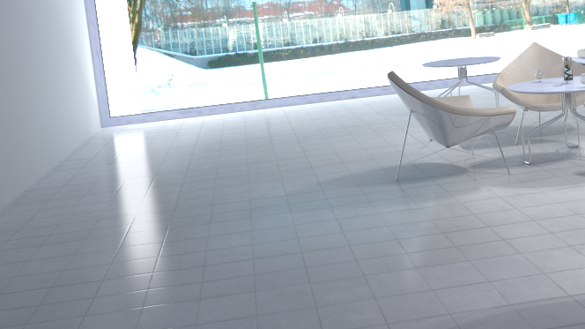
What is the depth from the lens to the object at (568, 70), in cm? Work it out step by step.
Opposite edges: (567, 56), (568, 81)
Physical size across the view ≈ 18.1 cm
Size in the image = √((568 - 567)² + (81 - 56)²) = 25 px
Focal length ≈ 780 px
Depth = focal length · physical size / size in the image = 780 · 18.1 / 25 = 564.7 cm
